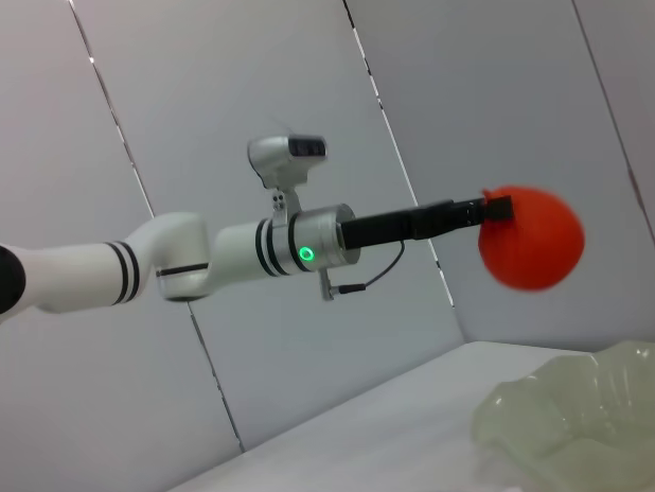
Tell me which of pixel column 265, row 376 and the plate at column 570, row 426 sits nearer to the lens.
plate at column 570, row 426

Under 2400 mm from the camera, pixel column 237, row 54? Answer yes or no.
yes

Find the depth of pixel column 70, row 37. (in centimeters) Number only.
89.9

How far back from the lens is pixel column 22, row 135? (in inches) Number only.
34.1

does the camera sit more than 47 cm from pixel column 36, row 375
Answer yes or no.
yes

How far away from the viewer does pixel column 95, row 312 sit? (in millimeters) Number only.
882

